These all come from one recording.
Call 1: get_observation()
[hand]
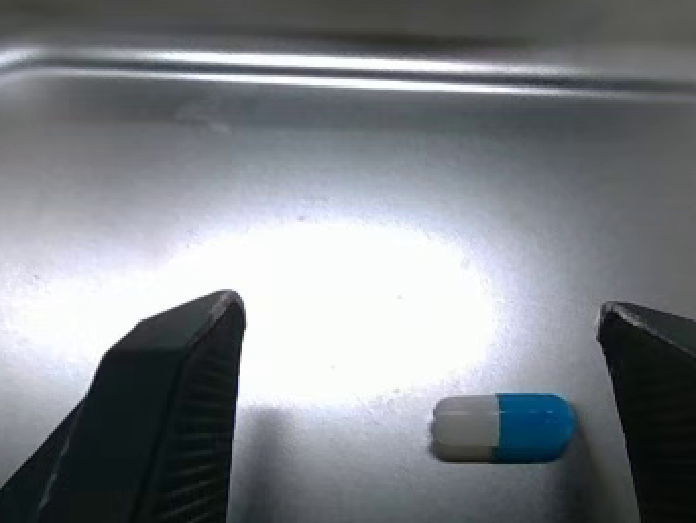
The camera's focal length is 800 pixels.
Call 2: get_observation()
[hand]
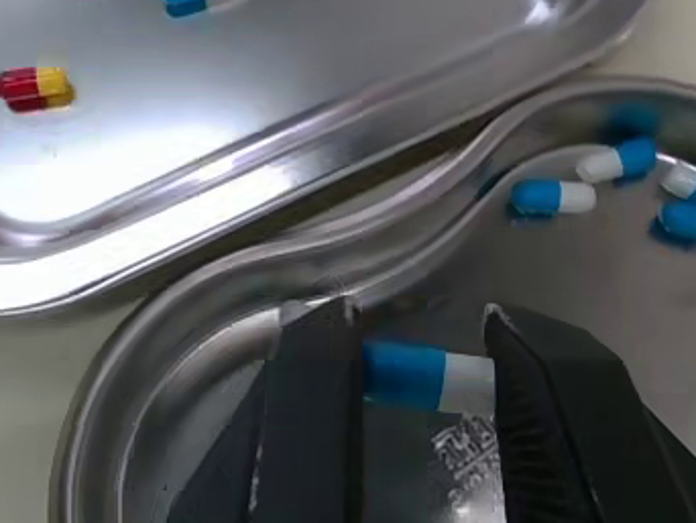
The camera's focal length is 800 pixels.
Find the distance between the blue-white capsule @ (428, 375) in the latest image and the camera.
10.1 centimeters.
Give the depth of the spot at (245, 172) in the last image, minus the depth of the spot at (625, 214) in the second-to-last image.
3.9 centimeters.
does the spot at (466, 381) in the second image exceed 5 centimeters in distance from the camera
Yes.
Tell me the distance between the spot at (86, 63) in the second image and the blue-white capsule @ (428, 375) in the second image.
15.1 centimeters.
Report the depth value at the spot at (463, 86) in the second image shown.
18.5 centimeters.
